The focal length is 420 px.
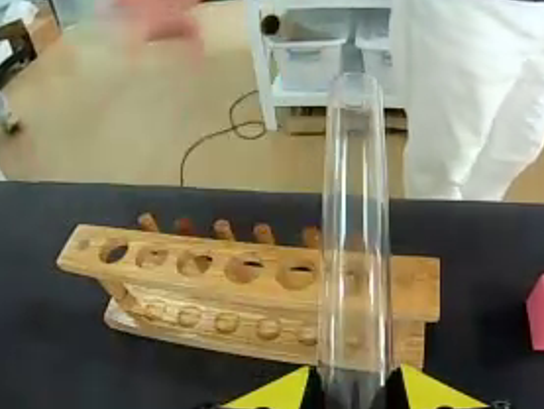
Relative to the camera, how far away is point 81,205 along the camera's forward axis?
0.419 meters

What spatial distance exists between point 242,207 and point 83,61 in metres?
3.017

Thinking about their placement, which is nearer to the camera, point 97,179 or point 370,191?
point 370,191

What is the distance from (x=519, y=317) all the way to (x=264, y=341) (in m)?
0.184

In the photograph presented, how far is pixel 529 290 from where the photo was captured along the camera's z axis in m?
0.267

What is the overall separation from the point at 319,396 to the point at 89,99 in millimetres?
2614

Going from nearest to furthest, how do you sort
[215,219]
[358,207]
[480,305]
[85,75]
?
1. [358,207]
2. [480,305]
3. [215,219]
4. [85,75]

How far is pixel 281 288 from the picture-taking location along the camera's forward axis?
0.212 meters

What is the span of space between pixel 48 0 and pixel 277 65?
330.5 centimetres

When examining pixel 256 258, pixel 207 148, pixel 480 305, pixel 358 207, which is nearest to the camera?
pixel 358 207

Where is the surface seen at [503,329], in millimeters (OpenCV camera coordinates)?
(161, 90, 251)

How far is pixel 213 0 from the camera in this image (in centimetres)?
315.5

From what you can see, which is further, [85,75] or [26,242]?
[85,75]

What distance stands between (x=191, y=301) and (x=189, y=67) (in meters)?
2.245

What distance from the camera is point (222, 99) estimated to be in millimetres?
2012

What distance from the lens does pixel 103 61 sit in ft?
8.836

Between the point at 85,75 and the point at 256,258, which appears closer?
the point at 256,258

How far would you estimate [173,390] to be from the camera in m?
0.268

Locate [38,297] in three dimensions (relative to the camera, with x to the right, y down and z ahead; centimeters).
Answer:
(-22.8, 8.3, 34.5)

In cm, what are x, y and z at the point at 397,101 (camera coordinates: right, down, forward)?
(46.7, -39.9, 150.0)

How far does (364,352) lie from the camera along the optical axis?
0.103 m

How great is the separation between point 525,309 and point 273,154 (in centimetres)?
144.2

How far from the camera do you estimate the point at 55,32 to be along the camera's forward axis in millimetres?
3377
